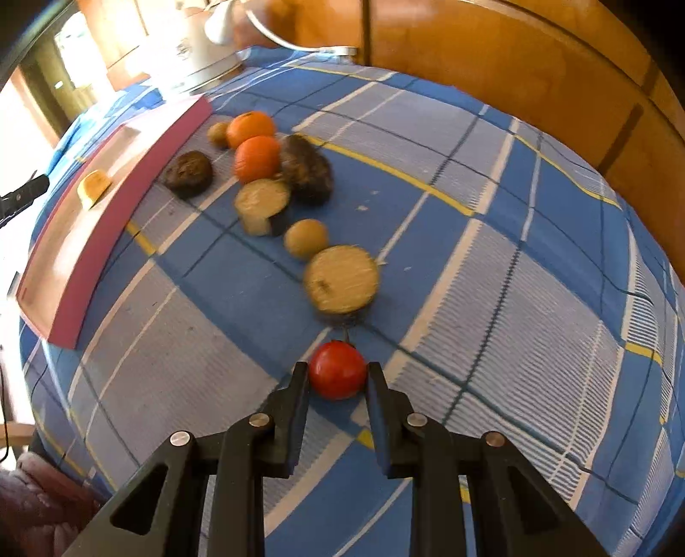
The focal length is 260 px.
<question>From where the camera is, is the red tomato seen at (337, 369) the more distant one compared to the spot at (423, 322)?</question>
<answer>nope</answer>
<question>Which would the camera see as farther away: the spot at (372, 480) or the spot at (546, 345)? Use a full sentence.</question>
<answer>Seen from the camera, of the spot at (372, 480) and the spot at (546, 345) the further one is the spot at (546, 345).</answer>
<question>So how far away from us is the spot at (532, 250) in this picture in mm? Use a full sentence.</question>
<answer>In this image, the depth of the spot at (532, 250) is roughly 148 millimeters.</answer>
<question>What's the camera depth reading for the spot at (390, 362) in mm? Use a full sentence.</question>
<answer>In this image, the depth of the spot at (390, 362) is roughly 128 millimeters.</answer>
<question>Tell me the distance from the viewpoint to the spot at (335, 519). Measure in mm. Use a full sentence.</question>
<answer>From the viewpoint of this photo, the spot at (335, 519) is 96 millimeters away.</answer>
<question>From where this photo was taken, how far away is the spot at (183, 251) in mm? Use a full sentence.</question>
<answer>The camera's distance to the spot at (183, 251) comes out to 159 millimeters.</answer>
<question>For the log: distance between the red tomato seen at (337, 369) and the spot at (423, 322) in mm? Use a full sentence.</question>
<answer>A straight line from the red tomato seen at (337, 369) to the spot at (423, 322) would be 57 millimeters long.</answer>
